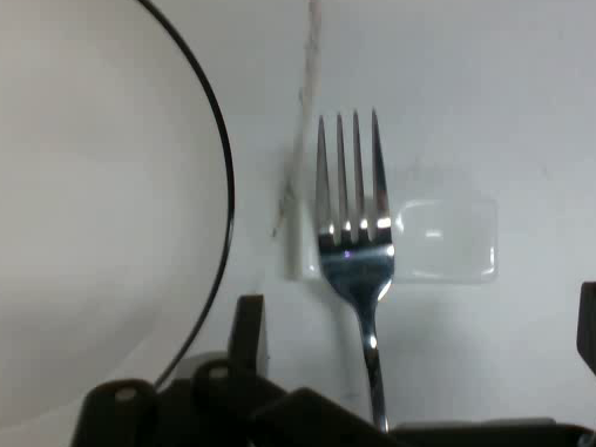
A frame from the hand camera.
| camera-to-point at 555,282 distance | 0.280 meters |
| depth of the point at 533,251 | 0.281 meters |
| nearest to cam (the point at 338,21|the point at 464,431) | The point at 464,431 |
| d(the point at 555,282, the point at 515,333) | 0.026 meters |
